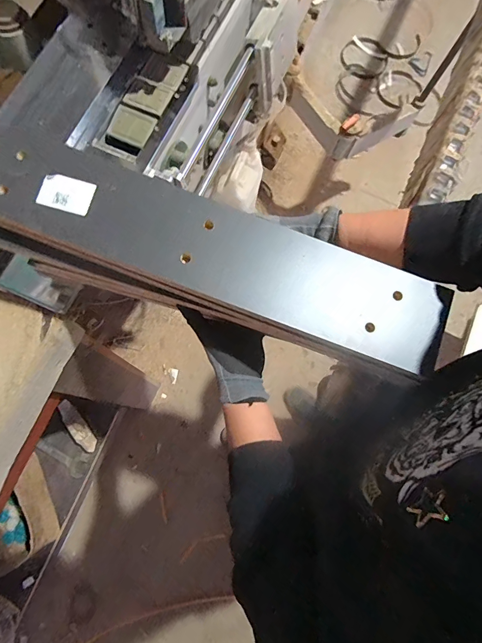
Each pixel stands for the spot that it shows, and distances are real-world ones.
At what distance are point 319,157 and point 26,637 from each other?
90.16 inches

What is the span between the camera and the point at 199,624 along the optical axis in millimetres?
1229

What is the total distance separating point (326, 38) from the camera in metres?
2.096

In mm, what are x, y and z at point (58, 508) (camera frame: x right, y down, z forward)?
(-525, 539, 997)

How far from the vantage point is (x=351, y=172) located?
71.00 inches

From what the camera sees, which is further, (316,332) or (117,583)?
(117,583)

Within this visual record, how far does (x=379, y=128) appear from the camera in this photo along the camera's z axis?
53.43 inches

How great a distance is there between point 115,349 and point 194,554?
85.8cm

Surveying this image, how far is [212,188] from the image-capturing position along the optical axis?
1117 millimetres

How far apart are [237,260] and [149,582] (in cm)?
136.4

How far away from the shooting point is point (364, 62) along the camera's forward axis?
1.993 metres

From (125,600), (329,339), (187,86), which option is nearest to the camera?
(329,339)

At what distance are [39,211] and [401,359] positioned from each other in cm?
44.2

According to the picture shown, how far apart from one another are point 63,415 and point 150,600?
30.71 inches

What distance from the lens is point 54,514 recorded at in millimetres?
970

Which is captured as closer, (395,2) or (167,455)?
(167,455)

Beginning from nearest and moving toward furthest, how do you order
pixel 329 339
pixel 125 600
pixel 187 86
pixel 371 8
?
pixel 329 339, pixel 187 86, pixel 125 600, pixel 371 8

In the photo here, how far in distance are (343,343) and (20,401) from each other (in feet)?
1.573

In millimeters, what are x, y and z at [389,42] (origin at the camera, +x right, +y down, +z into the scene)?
(780, -1467, 2057)

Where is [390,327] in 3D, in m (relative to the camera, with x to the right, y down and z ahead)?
(0.171, 0.009, 0.427)

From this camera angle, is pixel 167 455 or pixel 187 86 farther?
pixel 167 455

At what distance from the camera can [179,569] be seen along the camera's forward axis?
1.308 m

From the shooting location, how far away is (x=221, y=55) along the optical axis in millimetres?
860
